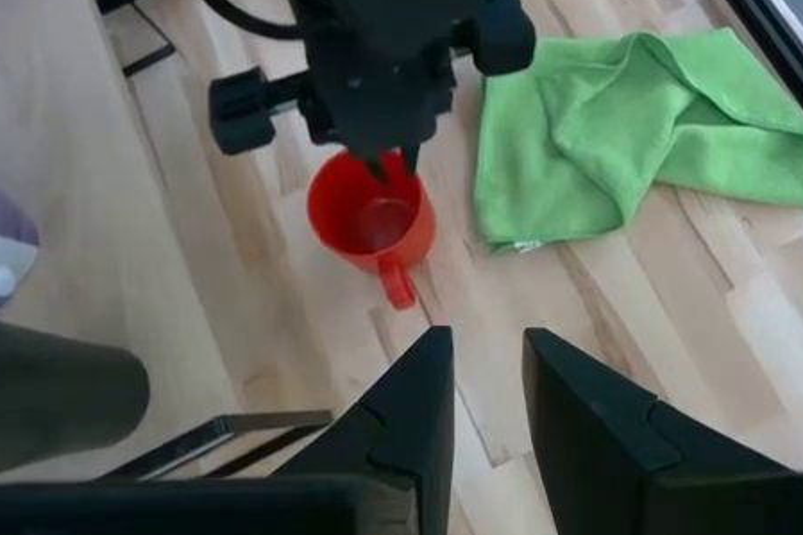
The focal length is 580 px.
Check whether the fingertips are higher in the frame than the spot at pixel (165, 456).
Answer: Yes
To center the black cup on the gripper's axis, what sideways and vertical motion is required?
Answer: Left by 7.6 inches, down by 3.3 inches
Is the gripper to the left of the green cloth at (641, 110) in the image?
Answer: Yes
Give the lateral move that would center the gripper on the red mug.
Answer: Left by 3.0 inches
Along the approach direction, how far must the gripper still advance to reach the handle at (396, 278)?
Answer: Around 12.7 inches
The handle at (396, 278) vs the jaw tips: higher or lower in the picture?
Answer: Higher
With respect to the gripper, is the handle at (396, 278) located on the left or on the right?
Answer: Left
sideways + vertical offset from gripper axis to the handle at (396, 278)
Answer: Left by 2.0 inches, down by 4.8 inches
